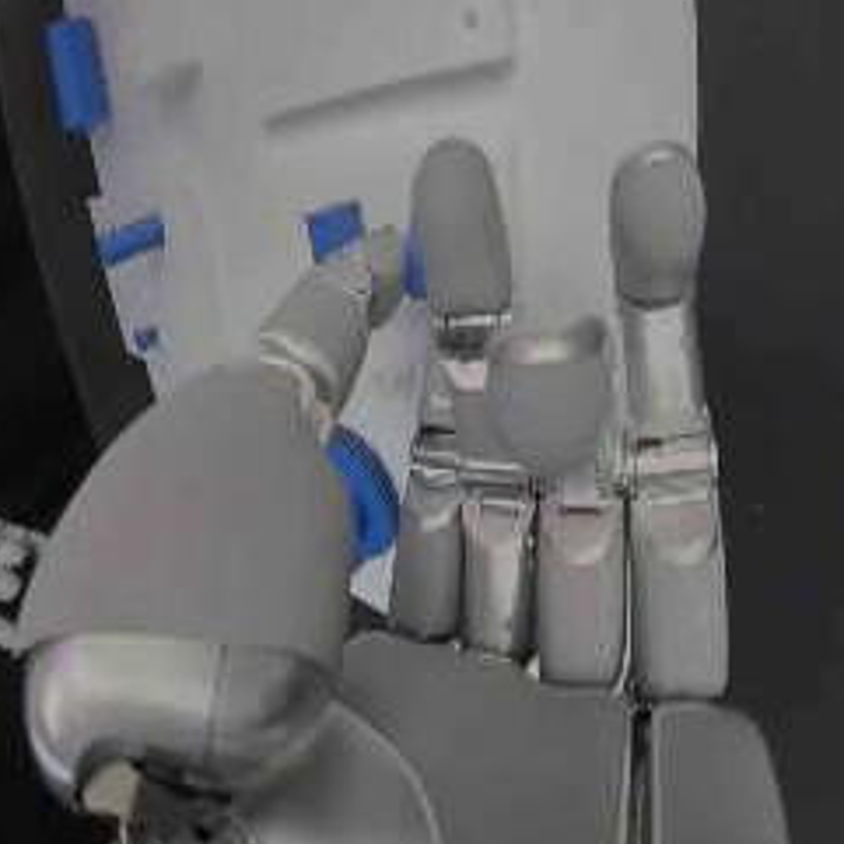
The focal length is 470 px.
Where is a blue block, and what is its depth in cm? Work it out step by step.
Pixel: (75, 64)
Endpoints: (70, 17), (87, 135)
Span in the image = √((87 - 70)² + (135 - 17)²) = 119 px
Real span ≈ 6.7 cm
Depth = focal length × real span / span in the image = 470 × 6.7 / 119 = 26.5 cm
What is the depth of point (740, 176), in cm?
9.7
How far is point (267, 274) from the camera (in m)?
0.221
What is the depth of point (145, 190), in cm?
27.5
